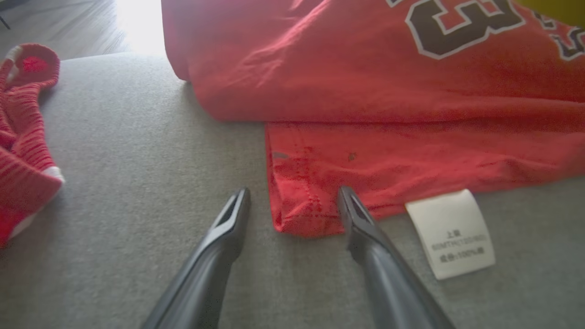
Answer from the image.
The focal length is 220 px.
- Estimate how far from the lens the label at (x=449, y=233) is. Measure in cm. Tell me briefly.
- In this image, the depth of the label at (x=449, y=233) is roughly 8.8 centimeters.
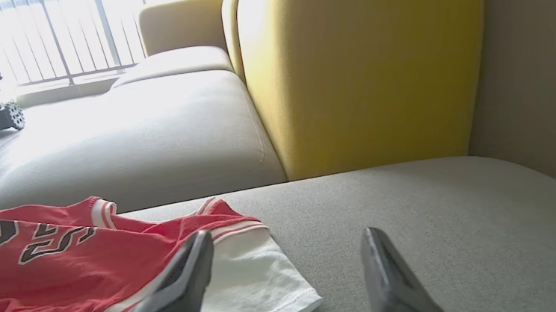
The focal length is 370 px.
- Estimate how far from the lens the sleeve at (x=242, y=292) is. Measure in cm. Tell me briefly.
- In this image, the depth of the sleeve at (x=242, y=292) is roughly 27.7 centimeters.
